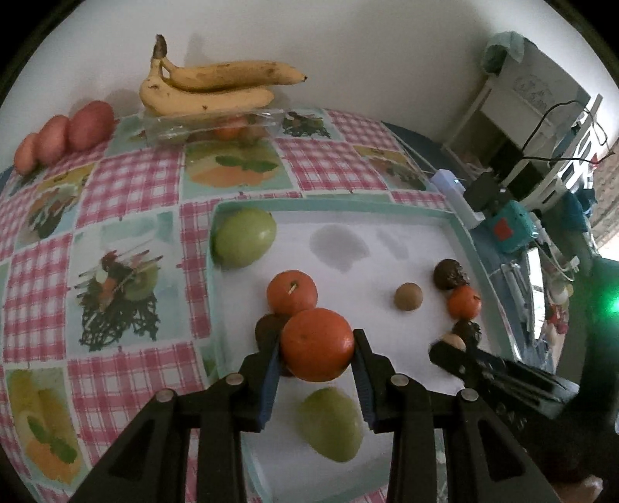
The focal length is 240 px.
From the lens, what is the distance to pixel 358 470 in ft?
0.44

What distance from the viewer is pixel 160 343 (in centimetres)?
14.1

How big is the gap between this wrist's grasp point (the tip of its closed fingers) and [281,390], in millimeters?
57

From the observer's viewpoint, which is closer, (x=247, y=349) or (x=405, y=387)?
(x=405, y=387)

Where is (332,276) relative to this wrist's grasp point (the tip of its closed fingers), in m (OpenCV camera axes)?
(0.017, -0.031, 0.075)

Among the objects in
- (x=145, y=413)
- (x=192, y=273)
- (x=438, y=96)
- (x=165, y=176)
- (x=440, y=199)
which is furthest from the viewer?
(x=438, y=96)

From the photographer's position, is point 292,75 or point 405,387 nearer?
point 405,387

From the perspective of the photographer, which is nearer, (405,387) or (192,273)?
(405,387)

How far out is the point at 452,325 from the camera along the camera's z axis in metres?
0.22

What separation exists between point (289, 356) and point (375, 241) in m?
0.17

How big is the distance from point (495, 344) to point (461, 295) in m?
0.10

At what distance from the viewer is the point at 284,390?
0.494 ft

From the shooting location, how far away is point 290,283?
15.9cm

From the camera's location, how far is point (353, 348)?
0.342 feet

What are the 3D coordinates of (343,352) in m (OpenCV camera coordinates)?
(0.013, 0.035, 0.100)

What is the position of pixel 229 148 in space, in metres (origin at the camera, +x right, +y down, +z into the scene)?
(-0.104, -0.152, 0.251)

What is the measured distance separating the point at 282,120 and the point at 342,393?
28.7 centimetres

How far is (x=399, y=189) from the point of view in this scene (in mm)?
299

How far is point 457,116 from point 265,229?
0.65m

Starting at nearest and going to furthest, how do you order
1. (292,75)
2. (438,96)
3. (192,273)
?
(192,273), (292,75), (438,96)

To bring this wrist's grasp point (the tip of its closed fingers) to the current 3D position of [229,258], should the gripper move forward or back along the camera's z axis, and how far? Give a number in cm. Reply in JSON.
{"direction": "forward", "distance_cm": 2.8}

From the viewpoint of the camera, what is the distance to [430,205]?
30.9 cm

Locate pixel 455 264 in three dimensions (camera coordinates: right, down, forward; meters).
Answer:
(0.154, -0.008, 0.225)

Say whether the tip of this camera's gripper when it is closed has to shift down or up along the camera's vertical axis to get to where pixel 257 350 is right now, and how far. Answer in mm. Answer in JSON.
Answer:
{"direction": "down", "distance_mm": 21}

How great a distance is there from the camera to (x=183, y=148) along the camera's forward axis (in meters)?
0.23

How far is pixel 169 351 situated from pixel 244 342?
5.8cm

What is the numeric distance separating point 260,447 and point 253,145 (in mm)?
315
